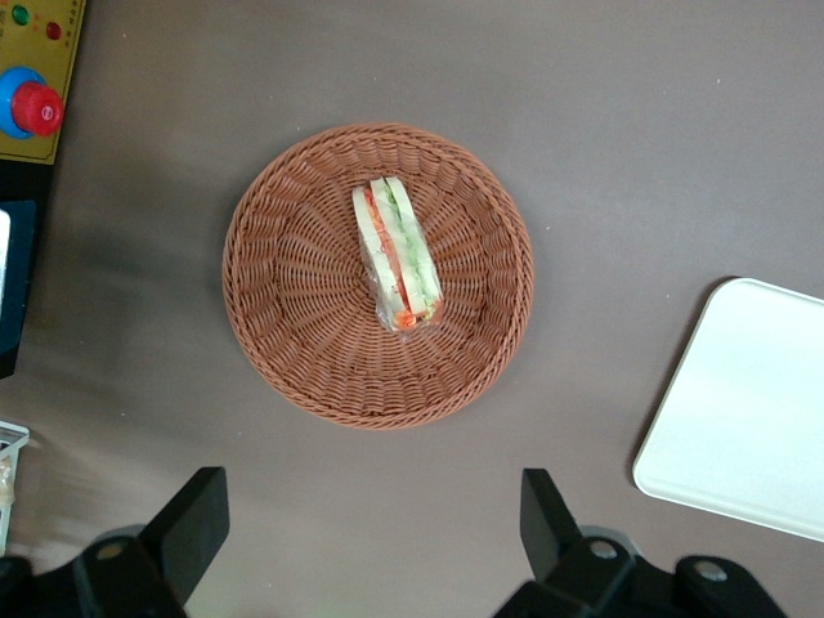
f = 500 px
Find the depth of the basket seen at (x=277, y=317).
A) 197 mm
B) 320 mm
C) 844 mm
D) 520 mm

D

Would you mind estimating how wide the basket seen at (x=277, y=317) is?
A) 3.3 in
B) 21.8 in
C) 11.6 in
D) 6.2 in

C

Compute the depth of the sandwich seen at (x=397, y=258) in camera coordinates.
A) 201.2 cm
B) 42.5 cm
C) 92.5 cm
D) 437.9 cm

B

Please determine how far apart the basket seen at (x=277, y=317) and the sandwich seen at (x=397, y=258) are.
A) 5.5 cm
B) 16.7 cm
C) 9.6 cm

B

